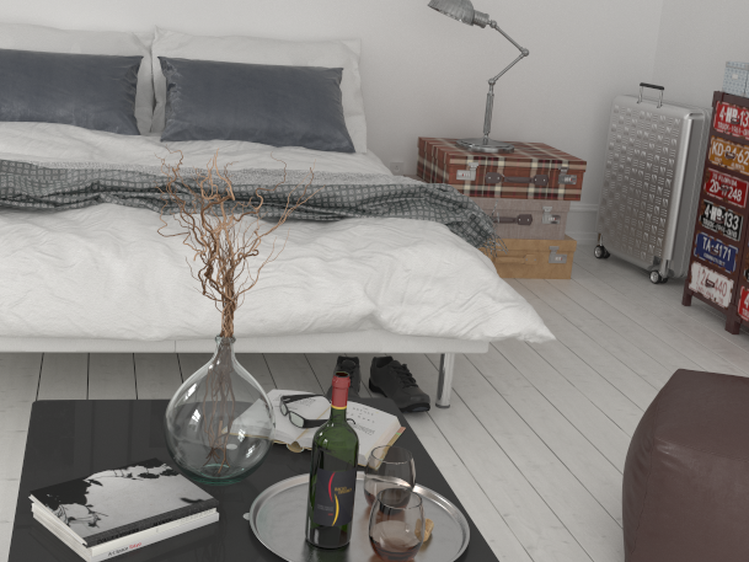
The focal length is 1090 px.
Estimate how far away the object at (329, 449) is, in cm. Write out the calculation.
Opposite edges: (340, 371), (327, 549)
Real span ≈ 30.6 cm
Span in pixels = √((340 - 327)² + (549 - 371)²) = 178 px
Distance from the camera = focal length × real span / span in pixels = 1090 × 30.6 / 178 = 187.4 cm
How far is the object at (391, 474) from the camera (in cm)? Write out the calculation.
Opposite edges: (371, 452), (371, 506)
Real span ≈ 10.0 cm
Span in pixels = 506 - 452 = 54 px
Distance from the camera = focal length × real span / span in pixels = 1090 × 10.0 / 54 = 201.9 cm
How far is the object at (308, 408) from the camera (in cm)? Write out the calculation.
Opposite edges: (280, 402), (331, 402)
Real span ≈ 10.8 cm
Span in pixels = 331 - 280 = 51 px
Distance from the camera = focal length × real span / span in pixels = 1090 × 10.8 / 51 = 230.8 cm
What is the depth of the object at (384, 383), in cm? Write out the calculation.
Opposite edges: (335, 369), (428, 395)
Real span ≈ 29.4 cm
Span in pixels = √((428 - 335)² + (395 - 369)²) = 97 px
Distance from the camera = focal length × real span / span in pixels = 1090 × 29.4 / 97 = 330.4 cm
